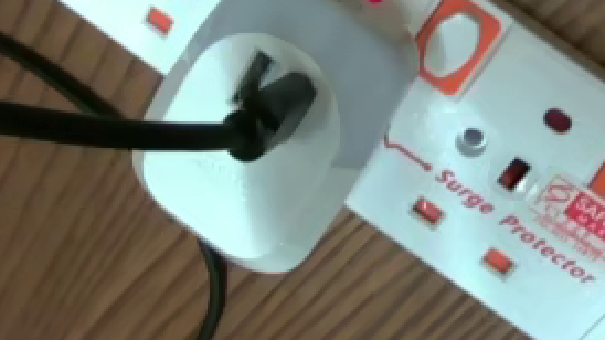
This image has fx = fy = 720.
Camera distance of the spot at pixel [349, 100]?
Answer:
Depth: 0.144 metres.
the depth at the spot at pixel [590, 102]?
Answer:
Roughly 0.164 metres.
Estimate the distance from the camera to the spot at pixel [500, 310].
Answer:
Somewhere near 0.188 metres.
